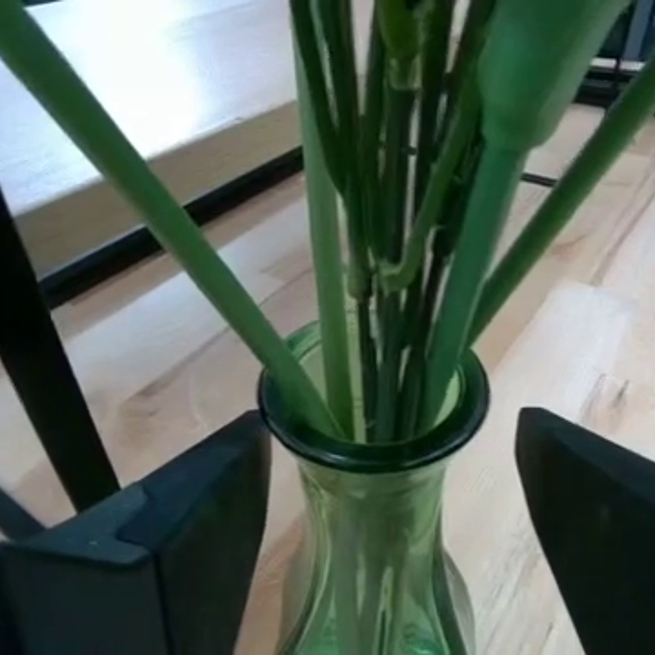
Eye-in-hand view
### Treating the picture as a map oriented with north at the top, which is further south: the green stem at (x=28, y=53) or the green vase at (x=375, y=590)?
the green vase

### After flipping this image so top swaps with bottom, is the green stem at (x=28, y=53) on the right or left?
left

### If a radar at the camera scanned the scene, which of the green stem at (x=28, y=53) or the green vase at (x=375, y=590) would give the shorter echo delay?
the green stem

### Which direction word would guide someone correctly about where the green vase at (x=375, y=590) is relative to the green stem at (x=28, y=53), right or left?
right

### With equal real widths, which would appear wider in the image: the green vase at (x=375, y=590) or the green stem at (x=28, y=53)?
the green stem

